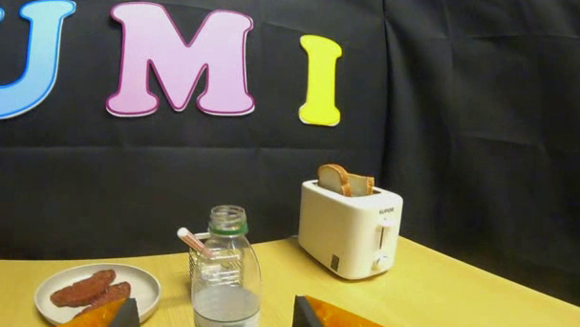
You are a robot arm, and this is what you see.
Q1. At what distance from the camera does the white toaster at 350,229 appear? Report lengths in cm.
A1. I'd estimate 52.5 cm.

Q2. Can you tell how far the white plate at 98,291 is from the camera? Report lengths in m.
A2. Maybe 0.385 m.

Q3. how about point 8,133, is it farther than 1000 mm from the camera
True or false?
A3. False

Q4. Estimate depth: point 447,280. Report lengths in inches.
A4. I'd estimate 20.8 in.

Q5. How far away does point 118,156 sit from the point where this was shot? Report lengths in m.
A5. Somewhere near 0.576 m.

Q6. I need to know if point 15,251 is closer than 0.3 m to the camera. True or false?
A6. False

